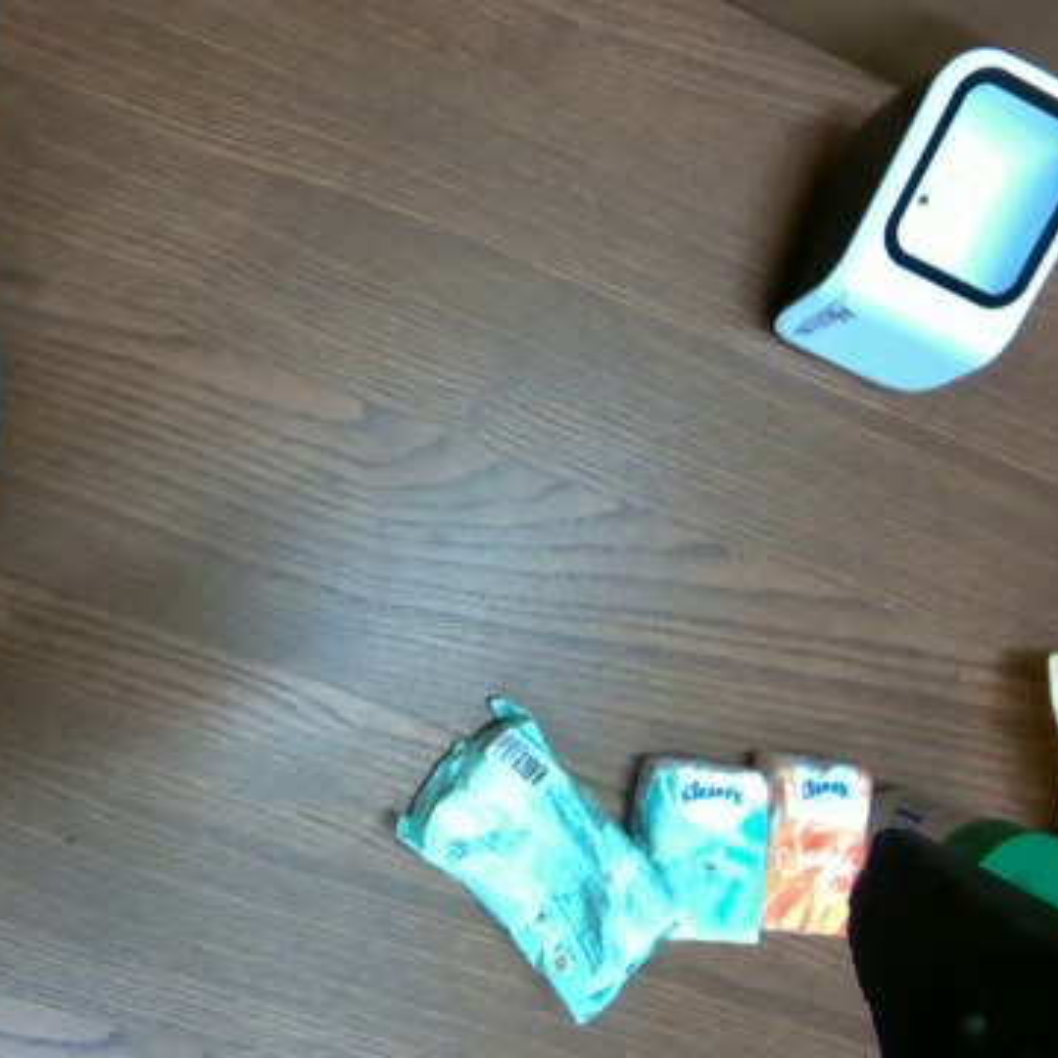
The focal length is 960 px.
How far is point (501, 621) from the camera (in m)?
0.434
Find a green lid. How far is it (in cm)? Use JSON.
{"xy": [1021, 853], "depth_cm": 38.4}
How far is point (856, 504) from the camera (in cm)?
47.1
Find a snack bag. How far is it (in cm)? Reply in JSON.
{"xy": [818, 792], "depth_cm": 42.9}
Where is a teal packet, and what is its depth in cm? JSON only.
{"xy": [504, 821], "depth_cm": 40.7}
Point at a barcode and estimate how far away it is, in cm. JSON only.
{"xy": [512, 750], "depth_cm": 41.0}
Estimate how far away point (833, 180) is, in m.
0.462
